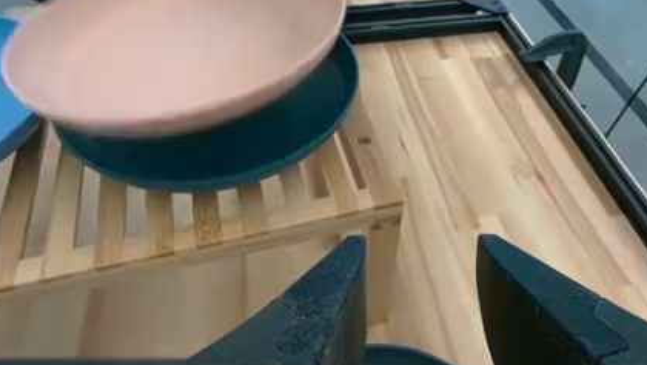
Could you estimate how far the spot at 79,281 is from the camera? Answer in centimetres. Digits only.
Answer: 29
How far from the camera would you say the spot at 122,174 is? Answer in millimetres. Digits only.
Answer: 298
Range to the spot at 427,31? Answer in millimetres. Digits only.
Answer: 724
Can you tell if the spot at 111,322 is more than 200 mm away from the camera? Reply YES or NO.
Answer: YES
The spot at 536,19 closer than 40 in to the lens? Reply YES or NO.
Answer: NO
